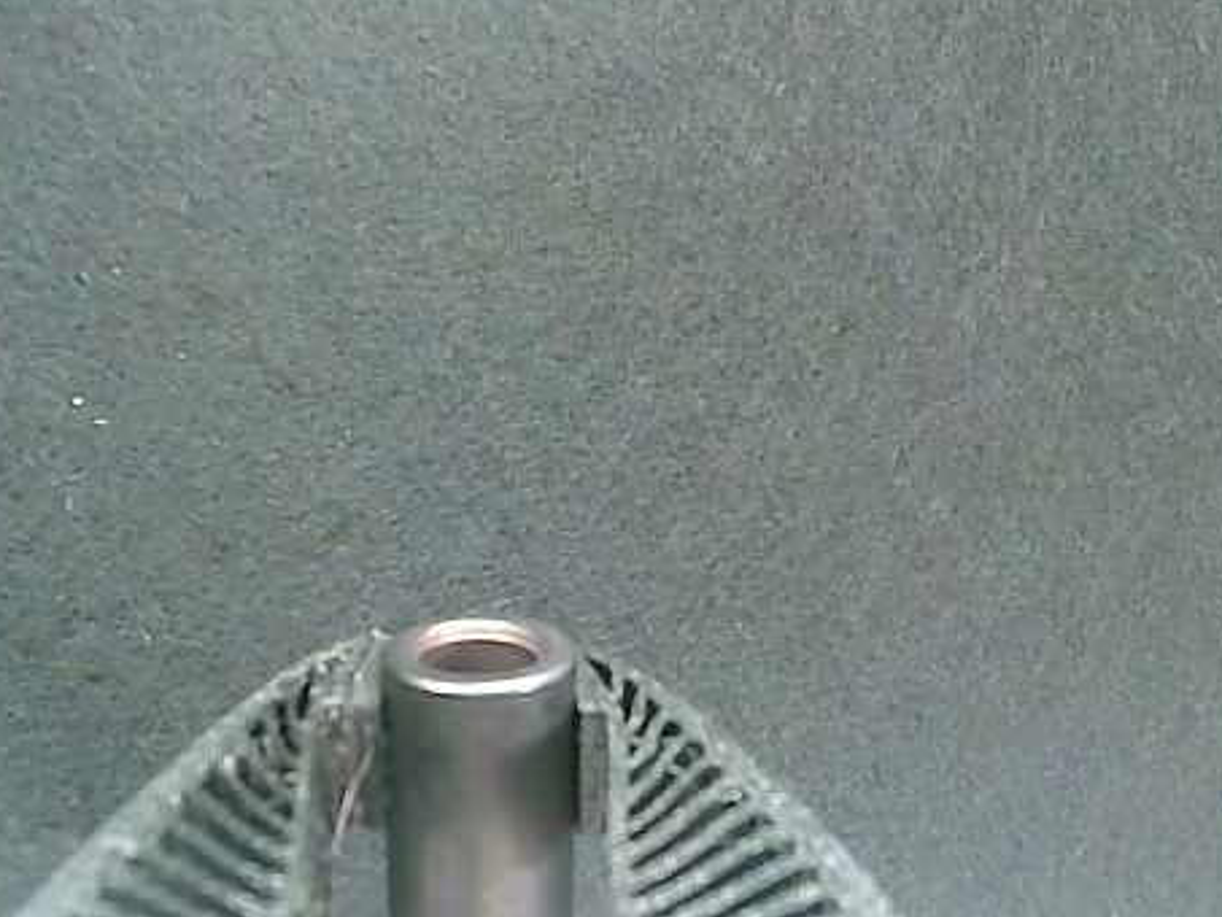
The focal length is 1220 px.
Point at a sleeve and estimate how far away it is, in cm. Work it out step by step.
Location: (478, 864)
Opposite edges: (384, 823), (578, 823)
Apparent span = 578 - 384 = 194 px
Actual span ~ 2.0 cm
Depth = focal length * actual span / apparent span = 1220 * 2.0 / 194 = 12.6 cm
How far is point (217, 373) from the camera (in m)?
0.181
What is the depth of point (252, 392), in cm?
18.2
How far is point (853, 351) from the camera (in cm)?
22.7
